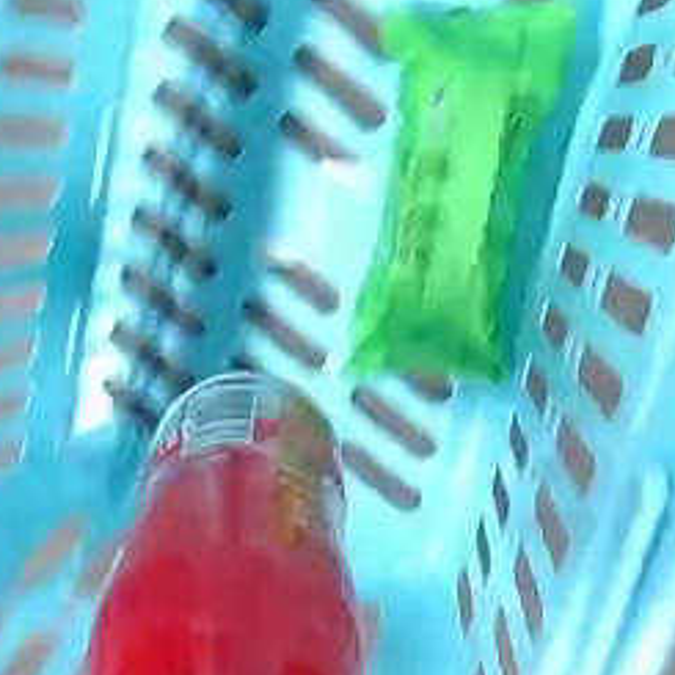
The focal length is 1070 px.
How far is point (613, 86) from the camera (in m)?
0.328
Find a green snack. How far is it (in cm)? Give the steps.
Pixel: (466, 180)
Edge pixels: (444, 373), (481, 8)
Apparent size = sqrt((481 - 444)**2 + (373 - 8)**2) = 367 px
Real size ~ 11.7 cm
Distance = focal length * real size / apparent size = 1070 * 11.7 / 367 = 34.1 cm
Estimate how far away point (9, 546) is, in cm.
37.5
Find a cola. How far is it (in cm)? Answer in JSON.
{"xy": [219, 624], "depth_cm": 16.6}
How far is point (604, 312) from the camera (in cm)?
26.7
